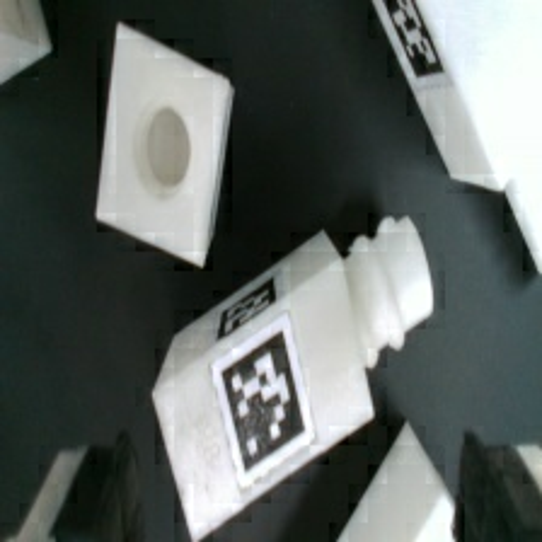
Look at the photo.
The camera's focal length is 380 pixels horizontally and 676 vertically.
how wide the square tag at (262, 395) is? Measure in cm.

Close to 2.5 cm.

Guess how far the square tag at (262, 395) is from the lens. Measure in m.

It's about 0.116 m away.

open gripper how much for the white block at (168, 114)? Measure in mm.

It's about 32 mm across.

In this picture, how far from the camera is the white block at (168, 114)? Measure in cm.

Roughly 11.4 cm.

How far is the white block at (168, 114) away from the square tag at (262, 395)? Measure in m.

0.055 m

